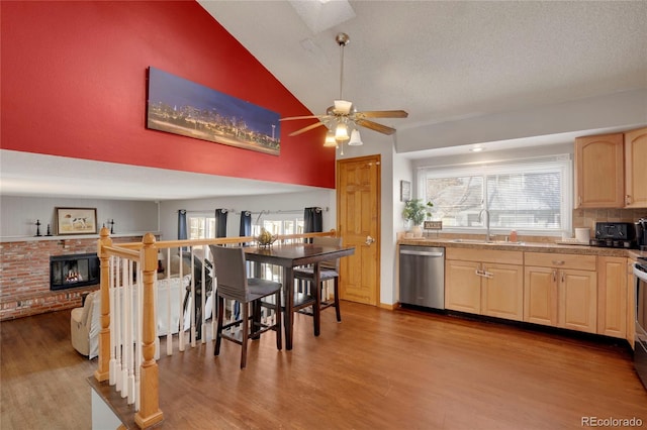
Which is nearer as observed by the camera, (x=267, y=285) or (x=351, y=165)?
(x=267, y=285)

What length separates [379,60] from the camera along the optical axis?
10.3 ft

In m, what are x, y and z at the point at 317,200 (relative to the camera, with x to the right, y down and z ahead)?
(-0.09, -0.24, 5.04)

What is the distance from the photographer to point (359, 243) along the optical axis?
4.55 meters

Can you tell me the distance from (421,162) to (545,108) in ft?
5.62

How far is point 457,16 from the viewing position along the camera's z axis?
2.54 meters

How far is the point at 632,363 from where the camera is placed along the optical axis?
266cm

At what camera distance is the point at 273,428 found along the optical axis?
185cm

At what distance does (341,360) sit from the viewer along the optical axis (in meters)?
2.69

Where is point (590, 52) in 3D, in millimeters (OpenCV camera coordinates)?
(2335, -1417, 2633)

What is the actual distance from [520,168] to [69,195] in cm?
770

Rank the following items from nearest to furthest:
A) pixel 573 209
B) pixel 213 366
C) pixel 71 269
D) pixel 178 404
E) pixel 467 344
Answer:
1. pixel 178 404
2. pixel 213 366
3. pixel 467 344
4. pixel 573 209
5. pixel 71 269

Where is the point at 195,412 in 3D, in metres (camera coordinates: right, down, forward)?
(-0.84, 1.31, 1.99)

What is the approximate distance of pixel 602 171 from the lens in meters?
3.24

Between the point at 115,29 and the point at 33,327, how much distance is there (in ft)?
15.6

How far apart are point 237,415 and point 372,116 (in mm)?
2312

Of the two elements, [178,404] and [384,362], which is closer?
[178,404]

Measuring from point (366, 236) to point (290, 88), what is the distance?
230cm

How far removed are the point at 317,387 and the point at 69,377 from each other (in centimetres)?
271

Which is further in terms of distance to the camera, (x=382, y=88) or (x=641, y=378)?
(x=382, y=88)

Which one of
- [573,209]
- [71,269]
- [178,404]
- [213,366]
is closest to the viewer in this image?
[178,404]

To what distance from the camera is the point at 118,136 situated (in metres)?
2.36

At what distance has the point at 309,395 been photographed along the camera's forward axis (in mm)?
2184
